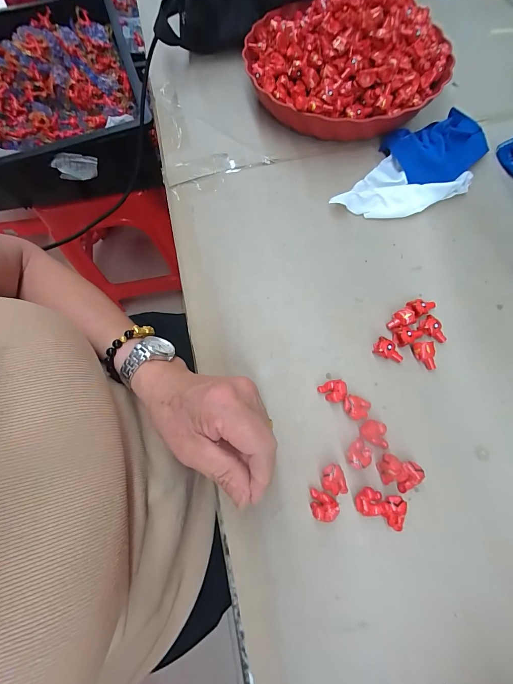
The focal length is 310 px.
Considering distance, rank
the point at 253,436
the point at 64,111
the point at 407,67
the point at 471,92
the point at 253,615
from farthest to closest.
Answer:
the point at 64,111 → the point at 471,92 → the point at 407,67 → the point at 253,615 → the point at 253,436

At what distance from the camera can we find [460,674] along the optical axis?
0.233 m

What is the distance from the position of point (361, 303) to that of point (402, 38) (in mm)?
302

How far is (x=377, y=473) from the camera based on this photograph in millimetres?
262

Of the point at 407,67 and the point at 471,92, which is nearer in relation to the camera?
the point at 407,67

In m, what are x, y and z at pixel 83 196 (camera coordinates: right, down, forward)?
(-0.354, -0.302, 0.601)

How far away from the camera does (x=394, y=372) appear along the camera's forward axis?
0.284m

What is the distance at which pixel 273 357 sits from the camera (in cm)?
29.1

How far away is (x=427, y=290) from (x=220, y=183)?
0.834 feet

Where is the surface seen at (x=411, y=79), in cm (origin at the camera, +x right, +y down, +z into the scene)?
(16.7, -28.3, 30.1)

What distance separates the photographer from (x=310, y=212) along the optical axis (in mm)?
321

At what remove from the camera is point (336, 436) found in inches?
10.79

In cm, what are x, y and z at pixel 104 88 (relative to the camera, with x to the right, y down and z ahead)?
(-29.1, -48.9, 53.8)

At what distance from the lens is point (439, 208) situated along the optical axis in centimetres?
31.9

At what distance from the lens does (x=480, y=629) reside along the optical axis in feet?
0.778

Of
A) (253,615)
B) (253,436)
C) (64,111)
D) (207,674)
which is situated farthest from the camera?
(207,674)

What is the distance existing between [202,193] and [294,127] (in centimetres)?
13.8

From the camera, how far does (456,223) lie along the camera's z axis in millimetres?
315

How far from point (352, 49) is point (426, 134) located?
12.0cm

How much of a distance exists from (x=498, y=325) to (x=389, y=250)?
12.3cm

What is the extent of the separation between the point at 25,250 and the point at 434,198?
0.426 metres

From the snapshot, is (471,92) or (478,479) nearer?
(478,479)
